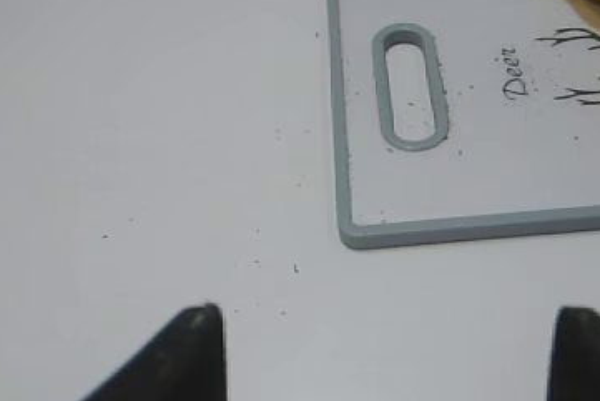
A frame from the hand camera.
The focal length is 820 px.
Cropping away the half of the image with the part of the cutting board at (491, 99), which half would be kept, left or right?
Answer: Left
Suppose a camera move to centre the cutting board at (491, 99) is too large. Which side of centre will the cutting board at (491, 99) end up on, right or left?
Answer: Left
